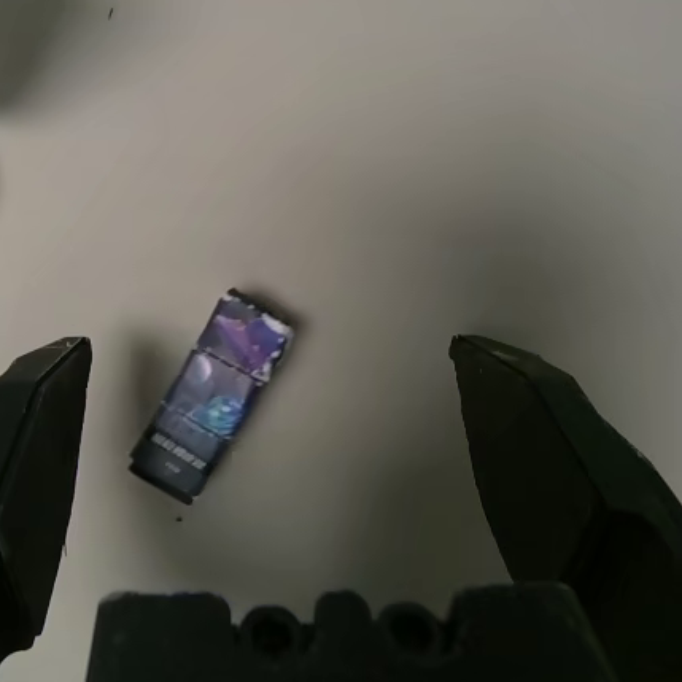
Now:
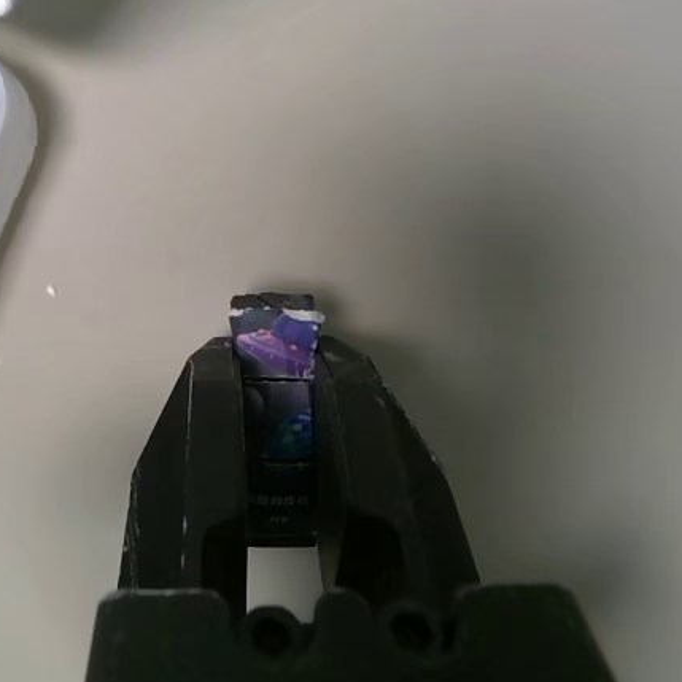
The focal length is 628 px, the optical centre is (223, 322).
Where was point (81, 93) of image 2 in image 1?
[4, 150]
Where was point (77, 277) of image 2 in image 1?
[6, 318]
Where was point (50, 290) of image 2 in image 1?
out of view
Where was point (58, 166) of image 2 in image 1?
out of view
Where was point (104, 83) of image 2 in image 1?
[23, 140]
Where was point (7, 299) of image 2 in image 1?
out of view
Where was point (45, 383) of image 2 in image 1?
out of view
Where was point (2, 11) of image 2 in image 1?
out of view
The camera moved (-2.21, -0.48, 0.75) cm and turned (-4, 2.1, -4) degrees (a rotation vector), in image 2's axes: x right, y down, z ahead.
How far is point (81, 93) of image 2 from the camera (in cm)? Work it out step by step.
Same point in image 1: (4, 150)
Lens distortion: small
With the camera's turn undone = (4, 150) rotated by (4, -2.1, 4) degrees = (-13, 83)
Parallax in x = -13 - 81 = -94 px
Pixels from centre = -13 - 223 = -236 px
Depth = (focal length * move right - pixels from centre * move ahead) / parallax = (628 * (-2.21) - (-236) * 0.75) / (-94) = (-1387.88 - (-177)) / (-94) = -1210.88 / (-94) = 12.9 cm
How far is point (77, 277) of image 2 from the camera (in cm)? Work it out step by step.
Same point in image 1: (6, 318)
Lens distortion: small
With the camera's turn undone = (6, 318) rotated by (4, -2.1, 4) degrees = (-19, 258)
Parallax in x = -19 - 77 = -96 px
Pixels from centre = -19 - 223 = -242 px
Depth = (focal length * move right - pixels from centre * move ahead) / parallax = (628 * (-2.21) - (-242) * 0.75) / (-96) = (-1387.88 - (-181.5)) / (-96) = -1206.38 / (-96) = 12.6 cm
